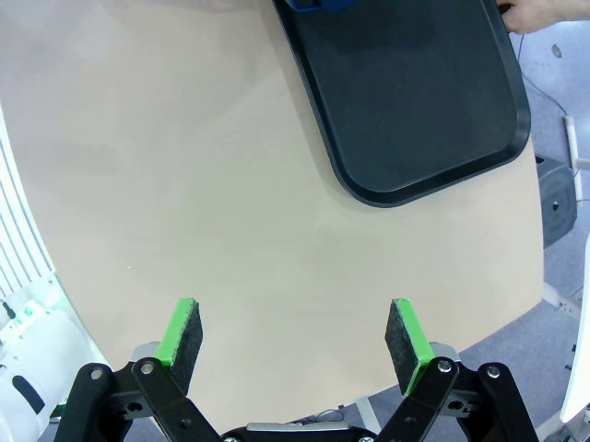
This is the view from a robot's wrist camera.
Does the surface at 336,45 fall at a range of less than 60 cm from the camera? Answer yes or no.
Yes.
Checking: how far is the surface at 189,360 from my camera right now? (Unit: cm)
Somewhere near 10.9 cm.
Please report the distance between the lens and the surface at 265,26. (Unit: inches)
11.1 in, roughly.
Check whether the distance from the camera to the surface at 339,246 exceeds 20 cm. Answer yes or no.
Yes.
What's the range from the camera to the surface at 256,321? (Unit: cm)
Roughly 35.5 cm.
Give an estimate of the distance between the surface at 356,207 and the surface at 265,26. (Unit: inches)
~8.1 in
